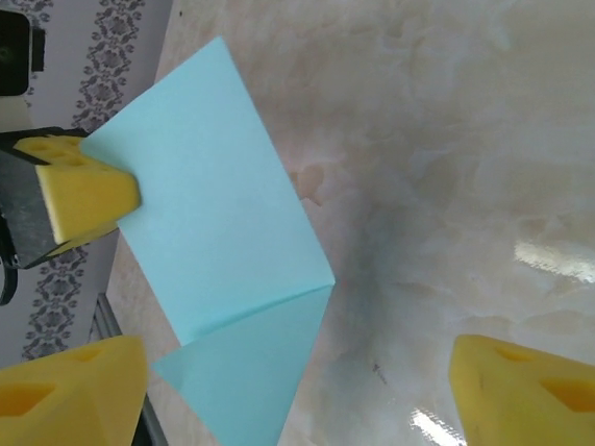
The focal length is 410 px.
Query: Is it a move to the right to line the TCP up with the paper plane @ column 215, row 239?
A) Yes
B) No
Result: B) No
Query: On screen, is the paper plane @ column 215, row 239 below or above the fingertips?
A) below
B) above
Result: B) above
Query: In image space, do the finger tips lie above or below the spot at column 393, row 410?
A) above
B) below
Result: A) above
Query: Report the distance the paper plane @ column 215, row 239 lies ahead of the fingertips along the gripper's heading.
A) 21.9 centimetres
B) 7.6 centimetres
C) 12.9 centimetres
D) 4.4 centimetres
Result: B) 7.6 centimetres
